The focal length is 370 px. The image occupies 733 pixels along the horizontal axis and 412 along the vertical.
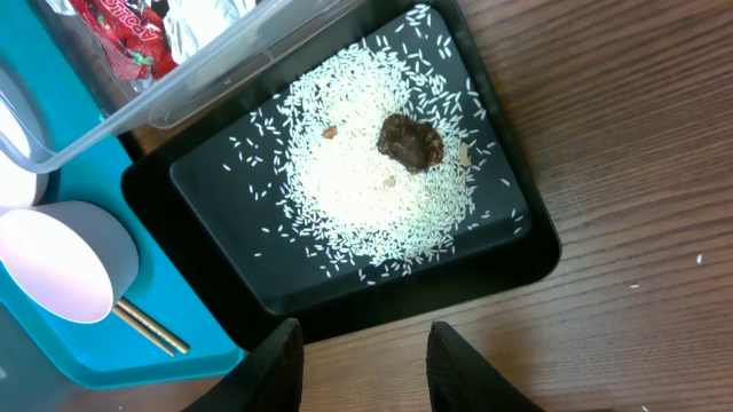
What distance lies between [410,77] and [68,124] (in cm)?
29.6

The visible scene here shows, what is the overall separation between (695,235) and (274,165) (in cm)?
28.4

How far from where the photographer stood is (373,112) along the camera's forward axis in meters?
0.245

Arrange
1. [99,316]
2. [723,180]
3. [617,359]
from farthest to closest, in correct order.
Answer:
[99,316] → [617,359] → [723,180]

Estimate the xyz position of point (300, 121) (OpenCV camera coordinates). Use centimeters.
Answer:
(-4.4, -5.8, 26.1)

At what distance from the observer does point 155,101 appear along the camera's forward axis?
0.174 m

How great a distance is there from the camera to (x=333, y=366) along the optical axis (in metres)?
0.363

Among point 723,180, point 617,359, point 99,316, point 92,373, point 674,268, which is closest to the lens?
point 723,180

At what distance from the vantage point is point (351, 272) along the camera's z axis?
307 mm

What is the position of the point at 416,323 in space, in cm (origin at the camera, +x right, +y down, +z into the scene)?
(4.5, 10.1, 31.5)

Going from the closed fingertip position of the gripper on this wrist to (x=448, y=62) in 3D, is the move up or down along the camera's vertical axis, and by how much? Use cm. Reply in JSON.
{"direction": "up", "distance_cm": 12.0}

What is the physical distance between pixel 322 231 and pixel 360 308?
70 millimetres

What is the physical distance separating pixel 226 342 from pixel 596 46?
39.9 centimetres

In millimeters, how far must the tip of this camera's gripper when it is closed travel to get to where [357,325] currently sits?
201

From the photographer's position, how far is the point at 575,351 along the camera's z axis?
0.286m

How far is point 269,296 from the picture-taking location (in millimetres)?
341

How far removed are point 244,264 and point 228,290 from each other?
0.085 feet

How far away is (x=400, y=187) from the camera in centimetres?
26.2

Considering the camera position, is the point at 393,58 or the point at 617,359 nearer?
the point at 393,58

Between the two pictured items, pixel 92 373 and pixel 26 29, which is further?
pixel 92 373

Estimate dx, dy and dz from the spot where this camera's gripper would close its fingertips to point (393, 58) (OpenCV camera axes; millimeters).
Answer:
(19, -125, 134)

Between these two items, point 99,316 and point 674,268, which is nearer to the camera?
point 674,268

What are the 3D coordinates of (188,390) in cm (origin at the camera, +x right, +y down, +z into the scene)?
(-21.1, 22.5, 44.4)

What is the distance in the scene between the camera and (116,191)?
335 mm

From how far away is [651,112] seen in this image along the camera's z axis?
209 millimetres

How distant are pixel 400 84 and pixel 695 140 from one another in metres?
0.172

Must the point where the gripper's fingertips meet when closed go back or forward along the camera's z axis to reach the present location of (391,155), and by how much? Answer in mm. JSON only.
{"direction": "forward", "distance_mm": 143}
